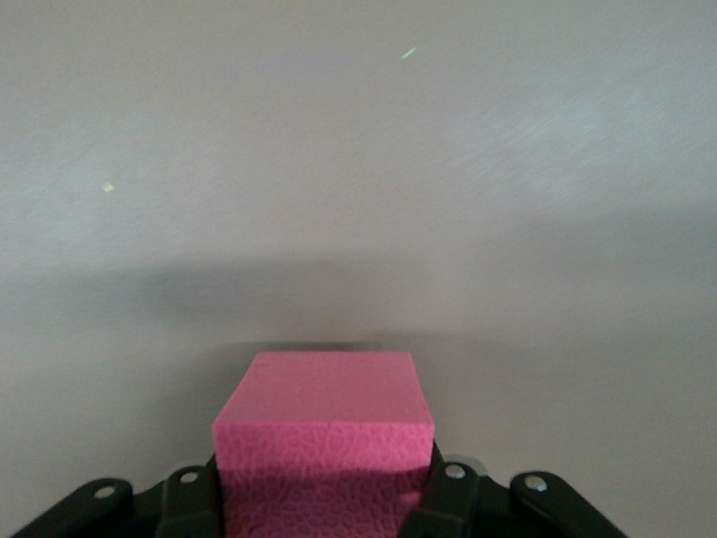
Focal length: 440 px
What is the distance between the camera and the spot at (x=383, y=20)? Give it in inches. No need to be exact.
8 in, roughly.
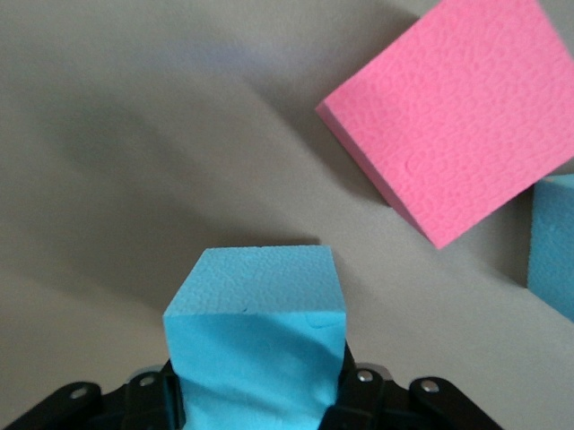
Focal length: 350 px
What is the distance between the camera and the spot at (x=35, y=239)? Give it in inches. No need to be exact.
7 in, roughly.
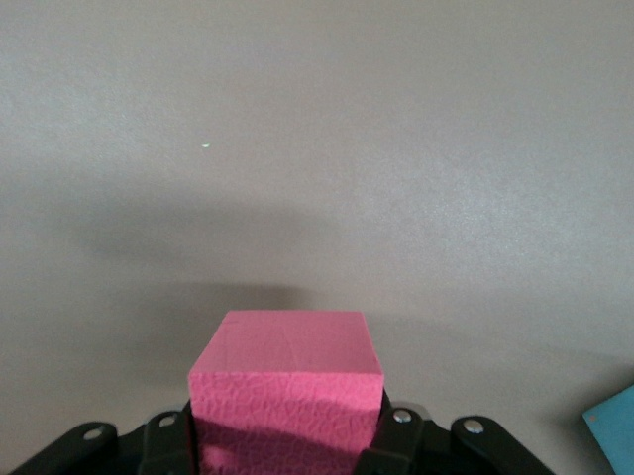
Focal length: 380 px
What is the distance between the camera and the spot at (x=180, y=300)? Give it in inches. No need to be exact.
9 in, roughly.
